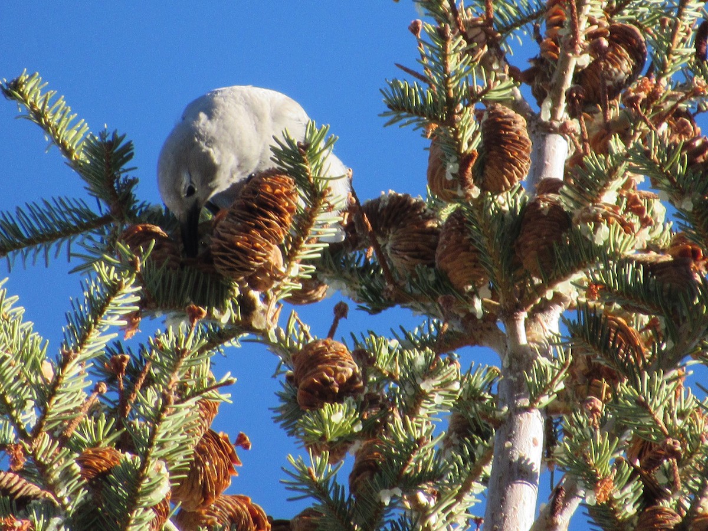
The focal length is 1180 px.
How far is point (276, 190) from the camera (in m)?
0.814
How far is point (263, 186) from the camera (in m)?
0.817
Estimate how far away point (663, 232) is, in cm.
85.6
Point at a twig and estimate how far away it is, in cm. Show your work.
Location: (373, 238)
Opposite edges: (347, 170), (394, 288)
Size in pixels = √((394 − 347)² + (288 − 170)²) = 127 px
True size ≈ 9.1 cm
Distance = focal length × true size / size in pixels = 1180 × 9.1 / 127 = 84.6 cm
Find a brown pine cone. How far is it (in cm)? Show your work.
Location: (254, 230)
Opposite edges: (236, 279), (277, 173)
Size in pixels = √((277 − 236)² + (279 − 173)²) = 114 px
True size ≈ 8.0 cm
Distance = focal length × true size / size in pixels = 1180 × 8.0 / 114 = 82.8 cm
